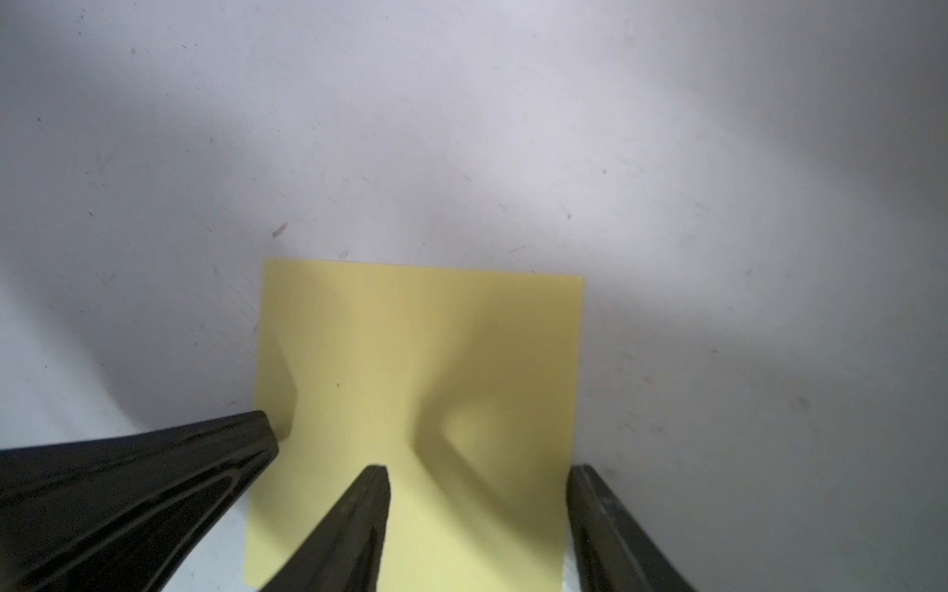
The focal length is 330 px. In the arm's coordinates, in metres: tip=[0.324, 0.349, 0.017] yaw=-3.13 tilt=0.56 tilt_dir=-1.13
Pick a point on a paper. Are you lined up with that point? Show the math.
Paper: pixel (416, 366)
Going straight down, the gripper lands at: (484, 470)
Gap right in the image: about -0.023 m
Gap up in the image: about 0.029 m
Image right, in the arm's axes = (cos(yaw), sin(yaw)) = (cos(-3.13), sin(-3.13)) = (-1.000, -0.012)
Image up, in the arm's axes = (-sin(yaw), cos(yaw)) = (0.012, -1.000)
Move = gap right * image right + gap up * image up = -0.023 * (-1.000, -0.012) + 0.029 * (0.012, -1.000) = (0.023, -0.029) m
New position = tip + move = (0.324, 0.349) + (0.023, -0.029) = (0.347, 0.320) m
Distance to move = sqrt(0.023^2 + (-0.029)^2) = 0.037 m
Lined up (within 0.02 m)? 0.037 >= 0.02, so no
